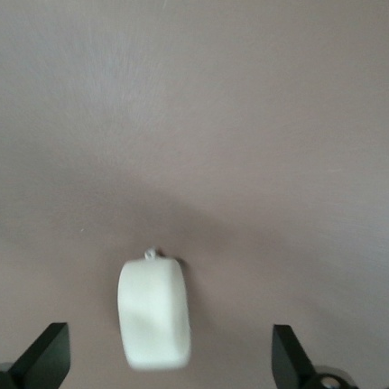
Q1. Q: lateral offset of the bun @ (154, 313) from the end effector's fingertips. (in millimeters) Number only. Count right as positive.
A1. -9

